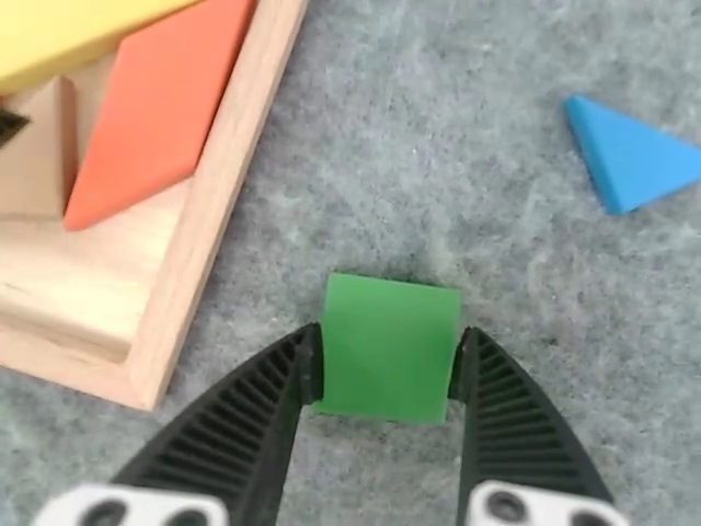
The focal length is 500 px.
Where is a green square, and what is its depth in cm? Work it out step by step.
Position in the image: (390, 329)
Endpoints: (379, 416), (395, 281)
Apparent span = sqrt((395 - 379)^2 + (416 - 281)^2) = 136 px
Physical span ≈ 3.5 cm
Depth = focal length * physical span / apparent span = 500 * 3.5 / 136 = 12.9 cm
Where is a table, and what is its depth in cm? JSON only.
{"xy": [460, 130], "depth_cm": 14.1}
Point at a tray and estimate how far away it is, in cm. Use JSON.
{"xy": [218, 185], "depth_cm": 12.8}
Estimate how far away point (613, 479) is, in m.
0.145
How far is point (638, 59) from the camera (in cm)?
14.4
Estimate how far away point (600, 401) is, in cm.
14.4
